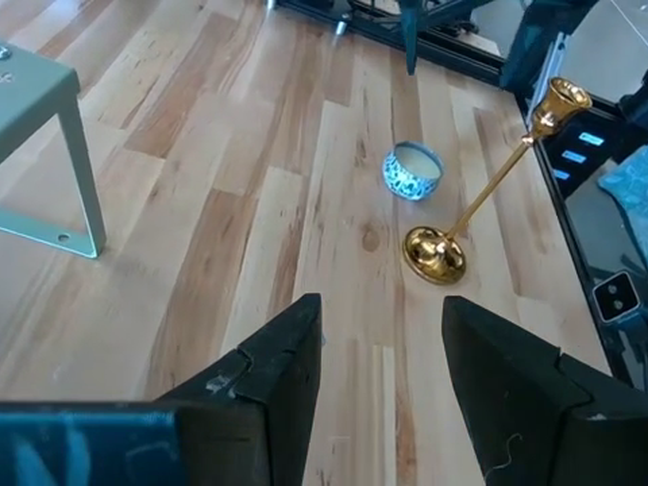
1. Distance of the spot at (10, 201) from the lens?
32.9 centimetres.
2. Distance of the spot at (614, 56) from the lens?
338.8 centimetres.
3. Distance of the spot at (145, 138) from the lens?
41.0 centimetres.
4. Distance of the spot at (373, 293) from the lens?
37.9 centimetres.
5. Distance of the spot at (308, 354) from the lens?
8.4 centimetres.
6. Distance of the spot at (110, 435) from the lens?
3.6 centimetres.
